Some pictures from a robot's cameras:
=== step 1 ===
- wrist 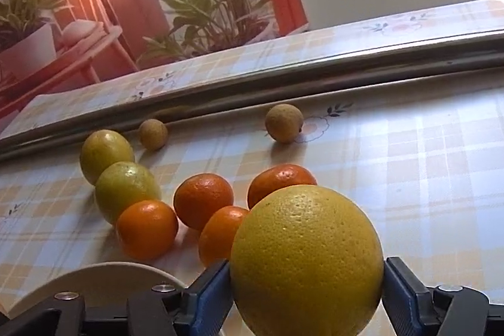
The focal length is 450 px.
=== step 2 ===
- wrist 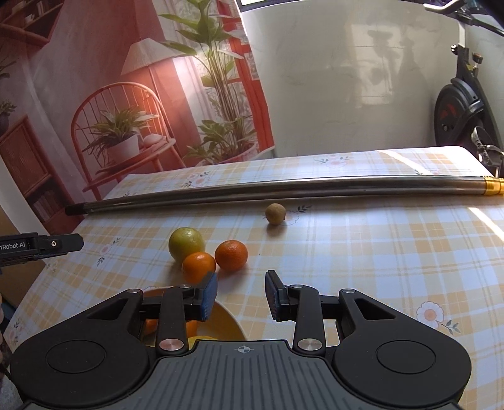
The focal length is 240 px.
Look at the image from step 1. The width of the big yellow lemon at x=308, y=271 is 4.8 cm.
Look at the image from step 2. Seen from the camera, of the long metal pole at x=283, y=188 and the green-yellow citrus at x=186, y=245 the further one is the long metal pole.
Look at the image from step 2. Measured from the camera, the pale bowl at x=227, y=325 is 19.5 cm away.
